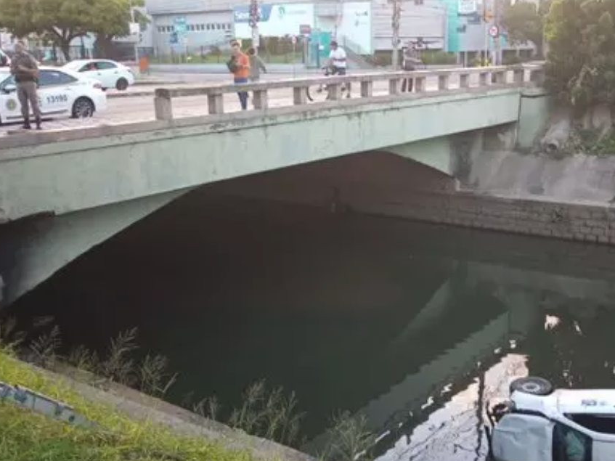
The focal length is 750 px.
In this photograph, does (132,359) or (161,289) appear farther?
(161,289)

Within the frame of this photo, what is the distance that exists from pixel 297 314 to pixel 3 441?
11.4 metres

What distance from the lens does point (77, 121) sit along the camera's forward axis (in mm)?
13830

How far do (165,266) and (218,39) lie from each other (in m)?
43.9

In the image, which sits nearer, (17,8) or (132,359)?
(132,359)

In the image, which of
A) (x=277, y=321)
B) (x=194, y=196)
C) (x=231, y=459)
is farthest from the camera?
(x=194, y=196)

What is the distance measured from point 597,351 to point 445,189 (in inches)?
360

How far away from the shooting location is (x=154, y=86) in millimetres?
29799

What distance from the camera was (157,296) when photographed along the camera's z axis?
17712 millimetres

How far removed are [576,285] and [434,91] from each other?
6.08m

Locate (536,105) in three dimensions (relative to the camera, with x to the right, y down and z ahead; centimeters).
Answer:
(712, -389, 2306)

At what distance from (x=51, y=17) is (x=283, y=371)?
36603 millimetres

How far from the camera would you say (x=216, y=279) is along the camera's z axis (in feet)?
62.4

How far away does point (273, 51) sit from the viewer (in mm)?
55416

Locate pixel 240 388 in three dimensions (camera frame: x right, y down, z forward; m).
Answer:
(-1.12, 2.67, 12.72)

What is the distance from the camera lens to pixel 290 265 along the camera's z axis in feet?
66.1

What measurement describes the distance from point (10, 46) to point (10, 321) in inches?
1807

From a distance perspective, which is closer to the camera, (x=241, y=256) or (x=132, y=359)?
(x=132, y=359)

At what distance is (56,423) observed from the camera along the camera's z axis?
5.71 meters

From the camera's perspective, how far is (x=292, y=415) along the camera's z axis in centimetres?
1164

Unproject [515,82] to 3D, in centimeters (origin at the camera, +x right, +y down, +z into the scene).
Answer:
(642, -458, 2297)

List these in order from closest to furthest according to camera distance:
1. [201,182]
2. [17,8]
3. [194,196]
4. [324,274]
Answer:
[201,182], [324,274], [194,196], [17,8]

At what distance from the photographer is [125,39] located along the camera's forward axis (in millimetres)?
61474
